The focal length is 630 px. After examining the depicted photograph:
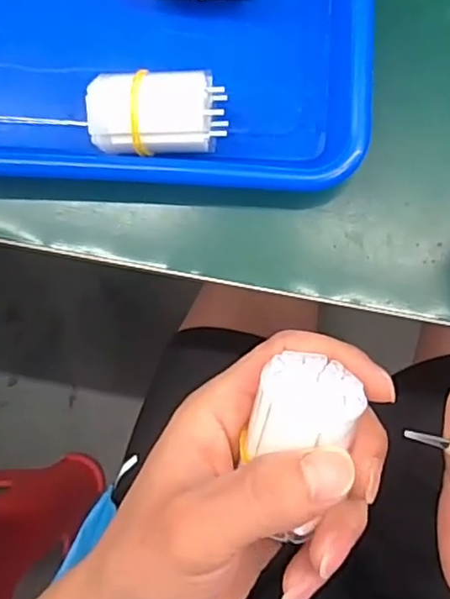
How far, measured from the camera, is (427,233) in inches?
12.68

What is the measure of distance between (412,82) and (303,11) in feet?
0.23

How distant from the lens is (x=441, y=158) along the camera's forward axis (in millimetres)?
323

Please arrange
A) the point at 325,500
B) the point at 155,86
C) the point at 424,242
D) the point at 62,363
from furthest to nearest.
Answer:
the point at 62,363, the point at 424,242, the point at 155,86, the point at 325,500

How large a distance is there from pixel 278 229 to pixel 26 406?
0.84 metres

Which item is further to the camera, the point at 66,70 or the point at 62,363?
the point at 62,363

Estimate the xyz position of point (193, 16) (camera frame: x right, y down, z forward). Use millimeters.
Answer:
(-17, -158, 339)

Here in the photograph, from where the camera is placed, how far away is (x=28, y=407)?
1068 mm

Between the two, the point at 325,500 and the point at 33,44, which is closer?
the point at 325,500

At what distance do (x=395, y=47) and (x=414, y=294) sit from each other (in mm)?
135

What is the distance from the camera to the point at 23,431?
1.06m

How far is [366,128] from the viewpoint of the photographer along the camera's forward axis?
0.30m

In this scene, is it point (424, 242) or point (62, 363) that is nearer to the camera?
point (424, 242)

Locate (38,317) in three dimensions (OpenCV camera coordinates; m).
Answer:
(-0.307, 0.027, 1.071)

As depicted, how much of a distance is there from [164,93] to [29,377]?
866 mm

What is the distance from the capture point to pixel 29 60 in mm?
342

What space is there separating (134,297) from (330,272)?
77.6cm

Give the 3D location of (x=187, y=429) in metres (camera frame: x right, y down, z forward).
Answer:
(-0.014, 0.049, 0.246)

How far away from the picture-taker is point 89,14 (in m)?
0.34

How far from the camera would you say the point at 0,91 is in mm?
340

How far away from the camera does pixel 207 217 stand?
333 millimetres

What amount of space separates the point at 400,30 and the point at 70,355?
33.87 inches

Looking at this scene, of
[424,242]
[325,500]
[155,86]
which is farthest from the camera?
[424,242]
